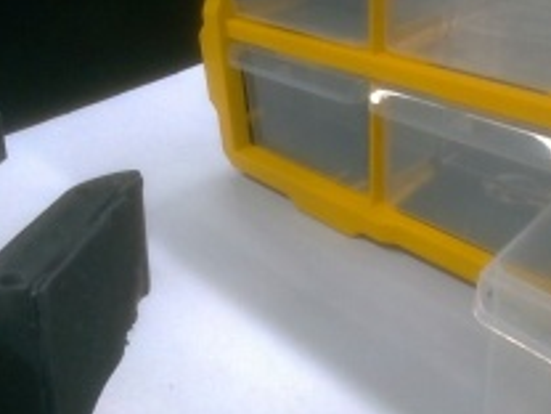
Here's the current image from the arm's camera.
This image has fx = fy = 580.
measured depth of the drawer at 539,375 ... 18.6 centimetres
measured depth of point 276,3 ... 34.2 centimetres
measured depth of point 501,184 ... 28.3 centimetres
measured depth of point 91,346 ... 7.7 centimetres
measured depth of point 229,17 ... 37.3 centimetres
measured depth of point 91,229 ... 7.6 centimetres
